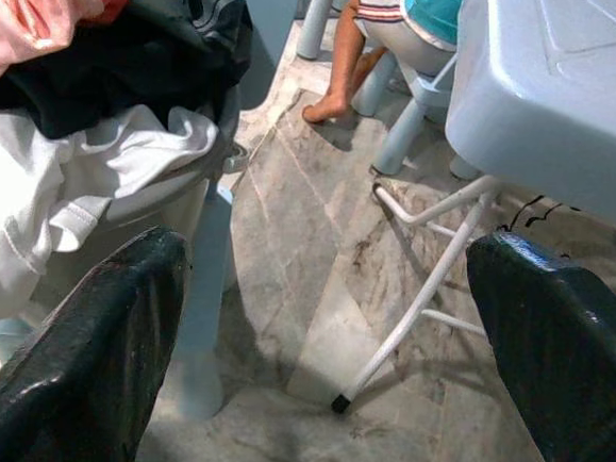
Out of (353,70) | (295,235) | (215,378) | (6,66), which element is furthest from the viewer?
(353,70)

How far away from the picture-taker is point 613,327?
6.4 cm

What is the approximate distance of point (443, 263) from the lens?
28.54 inches

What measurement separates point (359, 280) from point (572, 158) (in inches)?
30.45

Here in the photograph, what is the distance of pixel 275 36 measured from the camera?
17.83 inches

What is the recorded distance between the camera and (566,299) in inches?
2.74

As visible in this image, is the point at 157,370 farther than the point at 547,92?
No

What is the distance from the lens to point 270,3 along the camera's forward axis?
435mm

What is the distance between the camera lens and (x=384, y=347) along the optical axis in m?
0.795

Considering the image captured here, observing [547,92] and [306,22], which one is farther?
[306,22]

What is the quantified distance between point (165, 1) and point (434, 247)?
886 millimetres

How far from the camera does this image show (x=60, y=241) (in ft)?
0.793

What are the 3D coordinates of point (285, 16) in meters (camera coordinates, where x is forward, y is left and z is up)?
(0.442, 0.023, 0.225)

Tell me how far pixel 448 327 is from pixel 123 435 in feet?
3.093

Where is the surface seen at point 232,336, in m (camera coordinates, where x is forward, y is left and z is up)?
(0.823, 0.145, -0.203)

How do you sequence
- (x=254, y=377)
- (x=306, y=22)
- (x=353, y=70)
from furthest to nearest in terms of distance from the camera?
(x=306, y=22), (x=353, y=70), (x=254, y=377)

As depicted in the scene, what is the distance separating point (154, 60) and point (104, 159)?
74 millimetres

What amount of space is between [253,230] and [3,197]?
711 mm

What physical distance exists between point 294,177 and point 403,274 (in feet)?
1.128

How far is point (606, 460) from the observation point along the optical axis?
0.064m

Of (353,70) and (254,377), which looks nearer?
(254,377)

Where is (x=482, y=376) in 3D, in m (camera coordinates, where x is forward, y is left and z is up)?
(0.895, -0.359, -0.299)

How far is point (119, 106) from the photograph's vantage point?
27.6 cm
